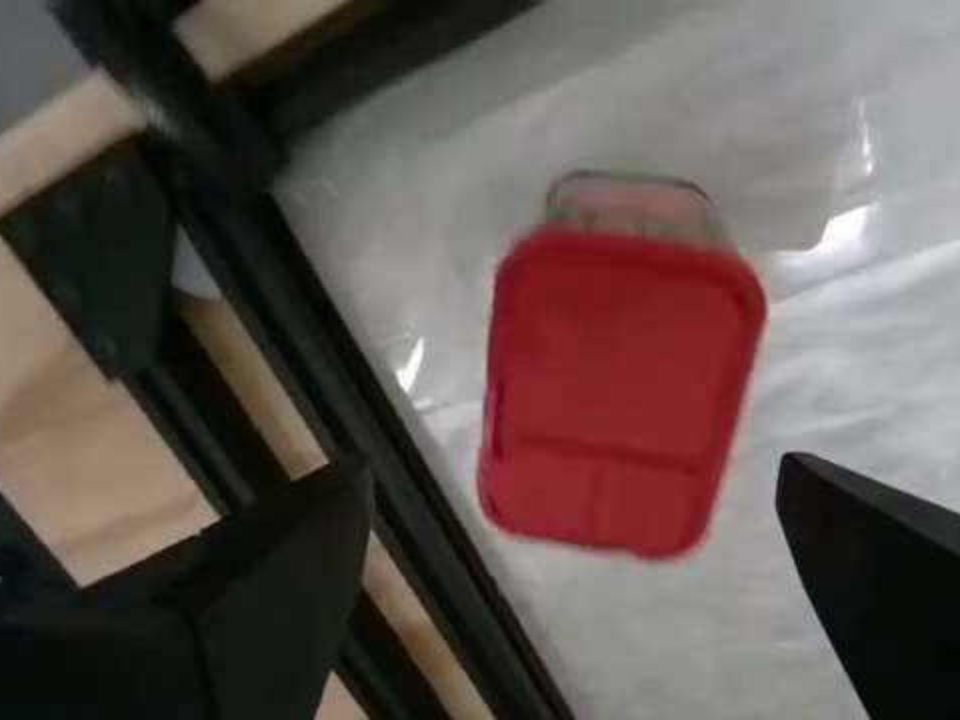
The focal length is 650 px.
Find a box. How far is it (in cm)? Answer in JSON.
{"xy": [619, 385], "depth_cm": 11.8}
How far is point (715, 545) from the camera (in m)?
0.230
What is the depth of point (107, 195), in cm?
18.8
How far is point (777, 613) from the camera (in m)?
0.238
